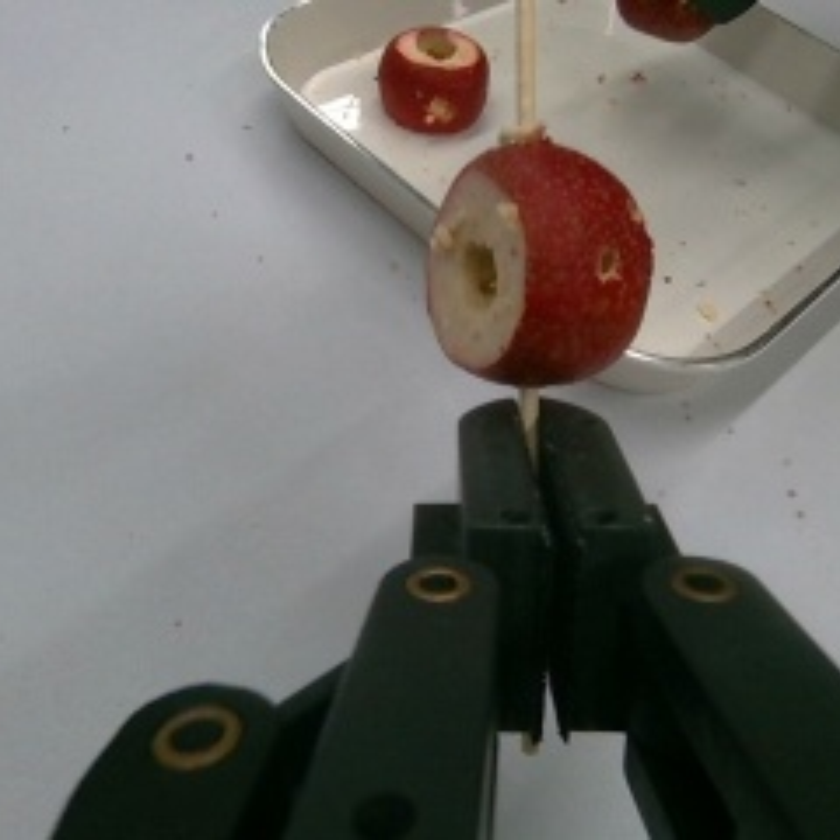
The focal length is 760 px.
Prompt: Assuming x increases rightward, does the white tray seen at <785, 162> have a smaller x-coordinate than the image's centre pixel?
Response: no

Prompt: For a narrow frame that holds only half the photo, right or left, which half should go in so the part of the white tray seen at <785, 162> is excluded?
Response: left

